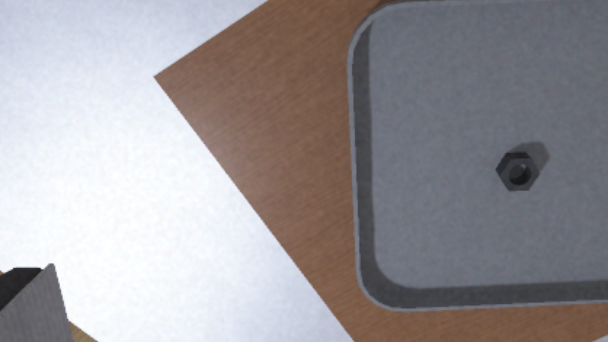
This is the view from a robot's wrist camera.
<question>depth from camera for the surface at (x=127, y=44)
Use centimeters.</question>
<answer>approximately 37.8 centimeters</answer>
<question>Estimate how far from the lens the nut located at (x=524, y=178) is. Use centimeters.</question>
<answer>approximately 38.3 centimeters</answer>
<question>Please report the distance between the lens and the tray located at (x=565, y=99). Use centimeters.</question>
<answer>approximately 36.6 centimeters</answer>
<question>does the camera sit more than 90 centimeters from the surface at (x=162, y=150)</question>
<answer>no</answer>
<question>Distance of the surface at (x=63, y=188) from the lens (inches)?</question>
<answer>approximately 16.6 inches</answer>
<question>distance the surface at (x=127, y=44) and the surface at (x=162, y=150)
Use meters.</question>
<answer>approximately 0.078 meters</answer>
